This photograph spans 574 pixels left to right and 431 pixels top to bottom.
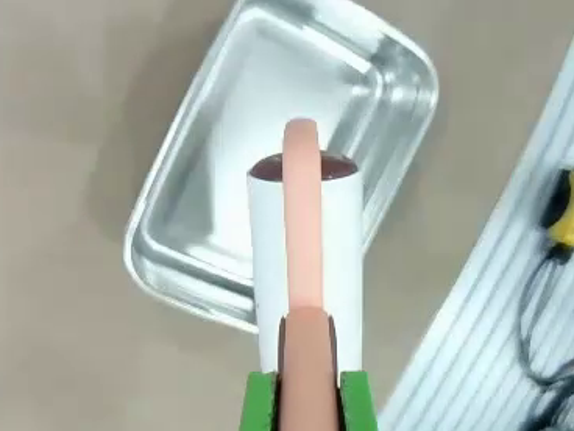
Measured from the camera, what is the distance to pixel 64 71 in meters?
0.303

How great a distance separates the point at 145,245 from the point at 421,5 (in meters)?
0.237

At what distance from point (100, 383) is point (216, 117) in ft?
0.621

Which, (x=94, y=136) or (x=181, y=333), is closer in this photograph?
(x=94, y=136)

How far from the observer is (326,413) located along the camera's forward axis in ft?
0.415

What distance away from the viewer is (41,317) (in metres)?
0.331

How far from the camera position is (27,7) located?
0.940 ft

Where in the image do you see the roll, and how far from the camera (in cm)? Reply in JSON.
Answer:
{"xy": [308, 239], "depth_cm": 15.8}

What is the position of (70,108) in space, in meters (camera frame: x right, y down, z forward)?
(-0.125, -0.063, 0.309)

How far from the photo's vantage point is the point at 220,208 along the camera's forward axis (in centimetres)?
34.9

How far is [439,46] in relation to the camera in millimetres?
366

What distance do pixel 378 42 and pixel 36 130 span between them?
205 millimetres

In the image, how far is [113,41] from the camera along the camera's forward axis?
0.307 metres

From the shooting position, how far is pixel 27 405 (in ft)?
1.118

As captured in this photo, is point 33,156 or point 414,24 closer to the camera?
point 33,156

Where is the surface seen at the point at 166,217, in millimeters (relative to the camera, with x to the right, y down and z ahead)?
(-73, 1, 339)

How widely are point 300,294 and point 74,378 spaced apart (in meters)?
0.252
